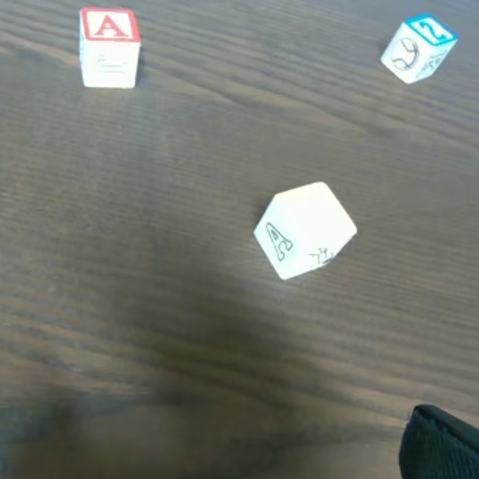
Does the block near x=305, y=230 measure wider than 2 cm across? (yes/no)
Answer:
yes
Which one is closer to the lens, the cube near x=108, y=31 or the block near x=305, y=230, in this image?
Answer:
the block
